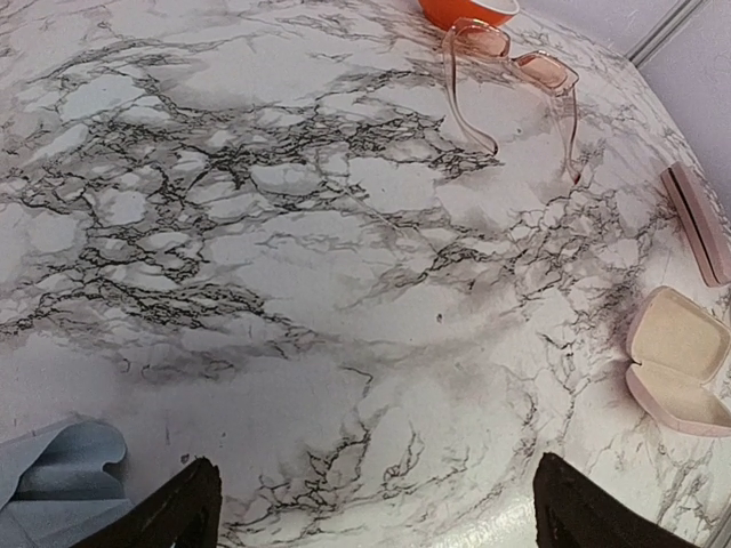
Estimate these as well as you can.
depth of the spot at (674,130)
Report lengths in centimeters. 50.5 cm.
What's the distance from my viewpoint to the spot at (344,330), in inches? 7.4 in.
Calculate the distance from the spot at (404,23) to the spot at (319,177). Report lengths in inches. 9.0 in.
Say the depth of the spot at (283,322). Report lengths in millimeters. 179 mm.
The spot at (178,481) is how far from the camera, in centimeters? 7.7 cm.
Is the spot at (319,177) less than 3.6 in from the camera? No.
